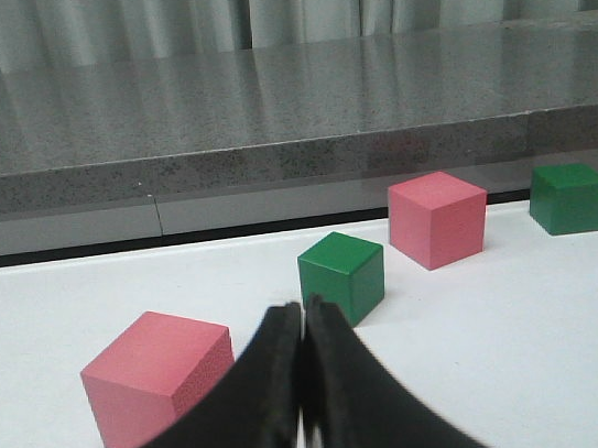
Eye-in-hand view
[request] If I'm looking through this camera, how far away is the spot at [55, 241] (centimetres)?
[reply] 55.5 cm.
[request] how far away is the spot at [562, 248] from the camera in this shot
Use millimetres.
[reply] 481 mm.
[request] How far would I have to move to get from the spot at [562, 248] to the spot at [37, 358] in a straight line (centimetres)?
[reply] 44.4 cm.
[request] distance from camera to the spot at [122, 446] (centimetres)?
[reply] 32.5 cm.
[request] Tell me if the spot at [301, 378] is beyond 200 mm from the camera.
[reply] No.
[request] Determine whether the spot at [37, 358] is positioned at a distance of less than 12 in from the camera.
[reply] No.
